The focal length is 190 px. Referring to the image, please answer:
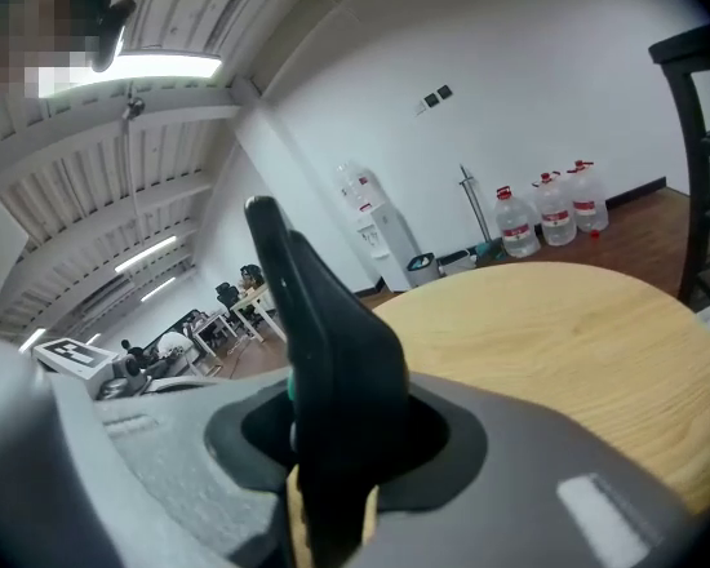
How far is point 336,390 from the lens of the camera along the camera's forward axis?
0.064 metres

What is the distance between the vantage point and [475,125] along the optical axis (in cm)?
101.3

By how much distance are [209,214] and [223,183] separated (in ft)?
3.186

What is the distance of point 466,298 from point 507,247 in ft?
4.633

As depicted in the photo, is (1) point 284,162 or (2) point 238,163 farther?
(2) point 238,163

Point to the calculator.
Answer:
[322, 333]

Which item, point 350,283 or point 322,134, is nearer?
point 322,134

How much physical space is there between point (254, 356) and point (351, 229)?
2231 millimetres

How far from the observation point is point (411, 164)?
138.6 cm

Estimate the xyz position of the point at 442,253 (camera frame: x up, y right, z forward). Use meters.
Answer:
(0.274, 0.808, 1.714)

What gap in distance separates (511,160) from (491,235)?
609mm

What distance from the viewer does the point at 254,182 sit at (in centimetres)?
209.4

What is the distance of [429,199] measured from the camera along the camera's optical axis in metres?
1.492

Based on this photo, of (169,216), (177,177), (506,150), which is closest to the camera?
(506,150)

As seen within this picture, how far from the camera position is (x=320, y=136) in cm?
150.1

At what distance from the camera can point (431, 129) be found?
1164mm

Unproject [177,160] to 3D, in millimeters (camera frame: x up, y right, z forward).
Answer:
(1594, -2338, 1715)

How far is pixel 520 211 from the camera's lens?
1.089 metres
